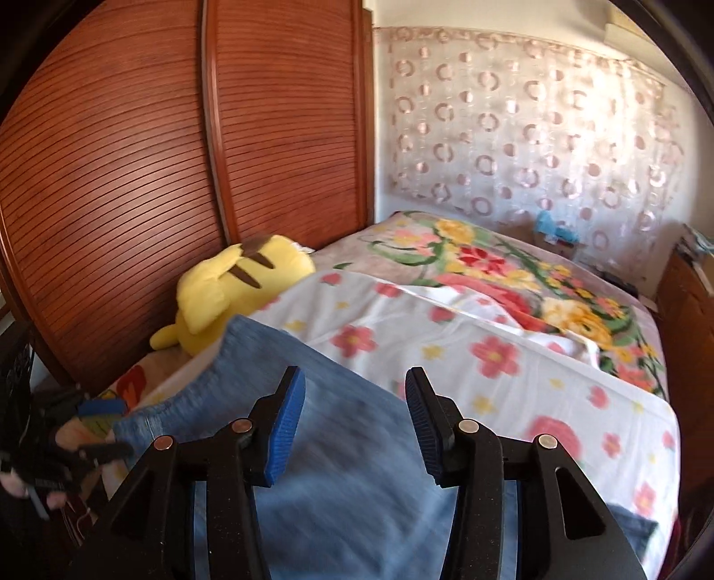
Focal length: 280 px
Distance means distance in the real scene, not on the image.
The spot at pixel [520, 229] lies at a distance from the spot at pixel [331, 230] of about 52.5 inches.
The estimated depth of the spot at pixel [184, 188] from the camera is 23.5 inches.
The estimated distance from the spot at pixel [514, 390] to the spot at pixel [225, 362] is 12.4 inches.
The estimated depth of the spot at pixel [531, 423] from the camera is 9.2 inches.
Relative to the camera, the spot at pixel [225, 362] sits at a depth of 11.0 inches.
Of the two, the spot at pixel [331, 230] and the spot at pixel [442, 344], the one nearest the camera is the spot at pixel [442, 344].
